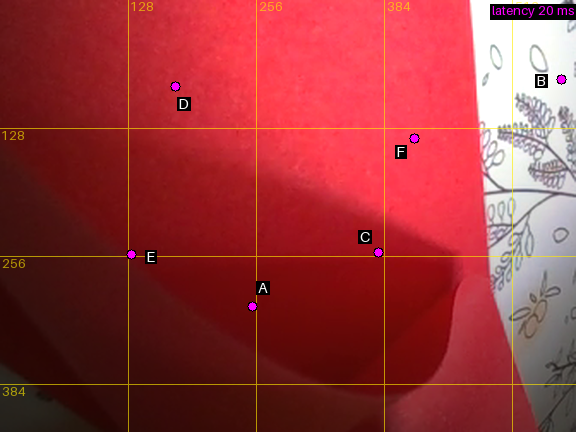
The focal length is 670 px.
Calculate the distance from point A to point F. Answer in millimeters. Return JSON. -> {"result_mm": 30}
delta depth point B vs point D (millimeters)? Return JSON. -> {"result_mm": 50}
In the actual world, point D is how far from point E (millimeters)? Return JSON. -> {"result_mm": 16}
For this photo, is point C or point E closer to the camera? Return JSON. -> {"result": "point E"}
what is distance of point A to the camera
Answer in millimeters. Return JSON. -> {"result_mm": 74}
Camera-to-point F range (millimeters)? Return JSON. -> {"result_mm": 85}
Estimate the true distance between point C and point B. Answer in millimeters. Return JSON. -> {"result_mm": 55}
